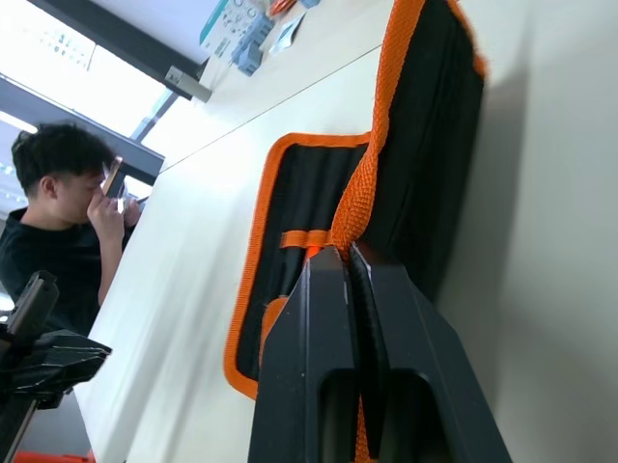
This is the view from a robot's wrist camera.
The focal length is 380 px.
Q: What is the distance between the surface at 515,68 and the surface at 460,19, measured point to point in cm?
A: 4.5 cm
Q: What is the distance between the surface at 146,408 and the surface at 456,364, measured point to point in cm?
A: 37.9 cm
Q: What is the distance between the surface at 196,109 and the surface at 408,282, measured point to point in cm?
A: 86.9 cm
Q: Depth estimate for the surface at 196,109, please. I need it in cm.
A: 85.0 cm
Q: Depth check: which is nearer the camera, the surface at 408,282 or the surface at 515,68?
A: The surface at 408,282
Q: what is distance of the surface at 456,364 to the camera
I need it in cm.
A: 6.1 cm
